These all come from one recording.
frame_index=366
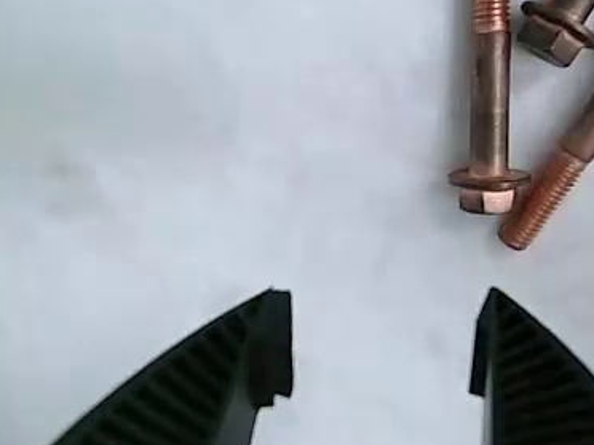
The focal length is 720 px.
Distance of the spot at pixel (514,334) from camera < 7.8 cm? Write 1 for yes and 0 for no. 0
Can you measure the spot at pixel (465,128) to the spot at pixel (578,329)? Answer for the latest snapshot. 6.9 cm
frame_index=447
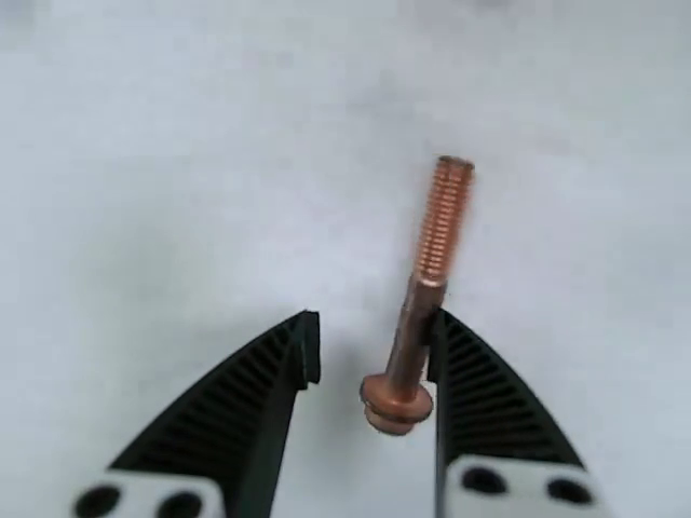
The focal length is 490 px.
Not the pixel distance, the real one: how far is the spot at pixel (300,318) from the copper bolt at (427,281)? 3.4 cm
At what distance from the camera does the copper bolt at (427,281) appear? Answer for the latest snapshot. 12.7 cm
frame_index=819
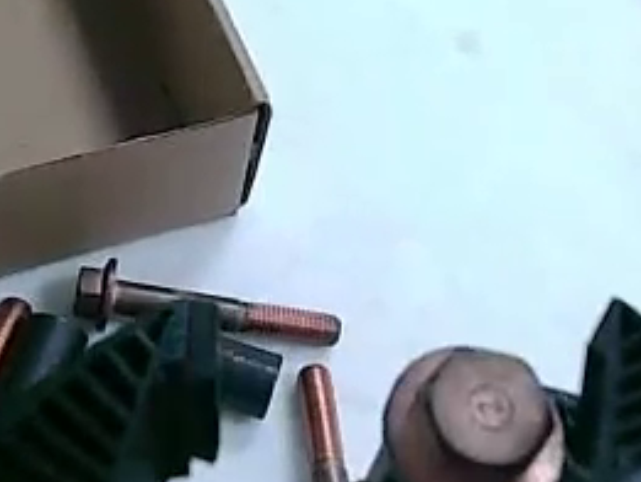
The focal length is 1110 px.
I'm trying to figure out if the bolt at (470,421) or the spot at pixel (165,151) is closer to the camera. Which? The bolt at (470,421)
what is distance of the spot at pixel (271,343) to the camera 32.9 cm
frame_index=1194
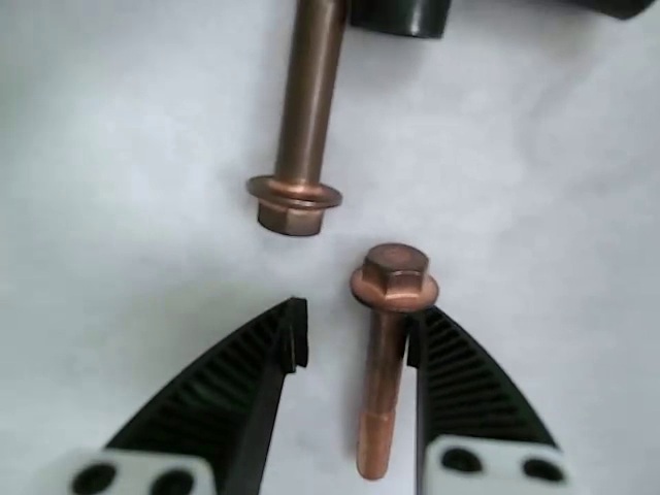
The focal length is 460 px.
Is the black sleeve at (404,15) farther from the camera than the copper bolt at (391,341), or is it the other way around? The copper bolt
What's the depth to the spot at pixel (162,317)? 13.1 cm
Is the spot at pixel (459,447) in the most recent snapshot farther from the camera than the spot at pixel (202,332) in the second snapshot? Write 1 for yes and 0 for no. 0
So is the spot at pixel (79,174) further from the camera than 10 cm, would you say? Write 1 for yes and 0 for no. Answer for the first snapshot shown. 1
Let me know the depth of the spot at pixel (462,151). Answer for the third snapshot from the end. 12.2 cm
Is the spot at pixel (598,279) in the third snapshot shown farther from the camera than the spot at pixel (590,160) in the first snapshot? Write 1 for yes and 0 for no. 1
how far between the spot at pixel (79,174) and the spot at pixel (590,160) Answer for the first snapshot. 13.9 cm
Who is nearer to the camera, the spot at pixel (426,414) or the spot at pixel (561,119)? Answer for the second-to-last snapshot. The spot at pixel (426,414)
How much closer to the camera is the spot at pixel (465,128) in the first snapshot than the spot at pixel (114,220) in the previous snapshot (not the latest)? 13.0 cm
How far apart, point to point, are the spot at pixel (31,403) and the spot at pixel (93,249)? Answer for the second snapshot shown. 7.2 cm
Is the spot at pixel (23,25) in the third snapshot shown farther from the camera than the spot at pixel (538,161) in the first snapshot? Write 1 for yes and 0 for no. 1
